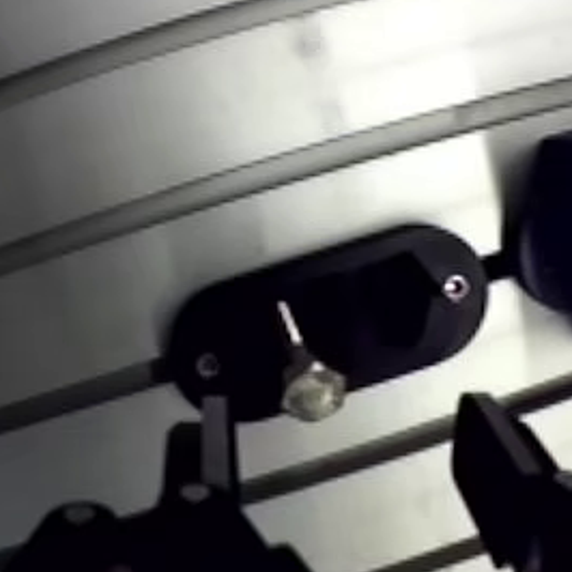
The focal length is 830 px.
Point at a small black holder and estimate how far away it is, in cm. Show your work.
Pixel: (381, 293)
Opposite edges: (168, 373), (484, 274)
Span in pixels = sqrt((484 - 168)**2 + (373 - 274)**2) = 331 px
Actual span ~ 10.5 cm
Distance from the camera = focal length * actual span / span in pixels = 830 * 10.5 / 331 = 26.3 cm
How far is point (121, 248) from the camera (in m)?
0.26
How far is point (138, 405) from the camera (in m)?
0.27
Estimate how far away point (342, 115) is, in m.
0.25
